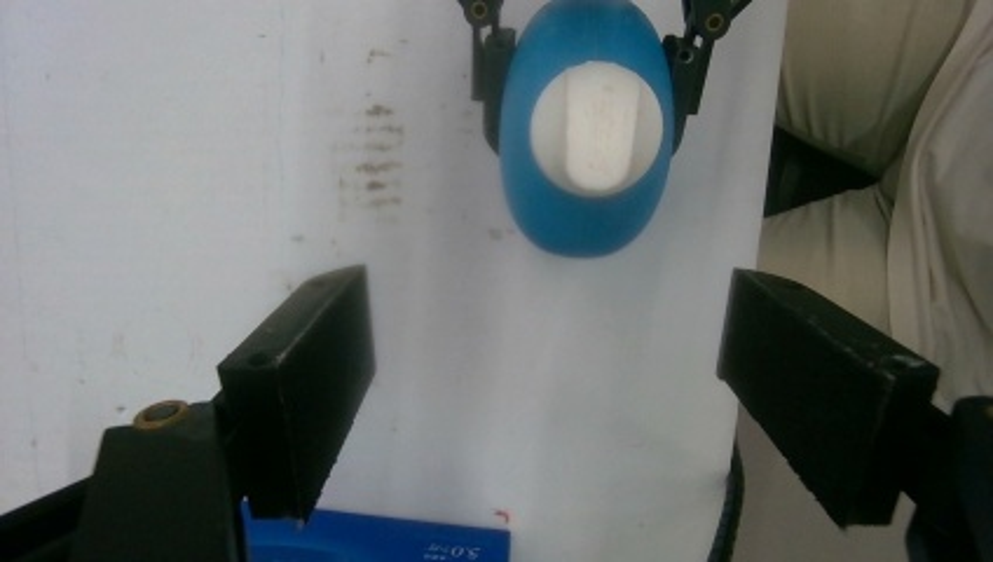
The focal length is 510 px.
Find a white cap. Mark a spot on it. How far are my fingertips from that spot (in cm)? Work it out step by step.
Where the fingertips would meet: pixel (542, 310), depth ≈ 11.2 cm
White cap: pixel (598, 111), depth ≈ 12.0 cm
Forward = object depth - fingertip depth = 12.0 - 11.2 = 0.8 cm
Right of the fingertips ≈ 1.4 cm
Down from the fingertips ≈ -4.7 cm
Distance = √(forward² + right² + down²) = √(0.8² + 1.4² + (-4.7)²) = 5.0 cm
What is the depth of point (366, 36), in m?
0.305
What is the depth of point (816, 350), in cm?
7.6
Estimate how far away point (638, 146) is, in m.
0.121
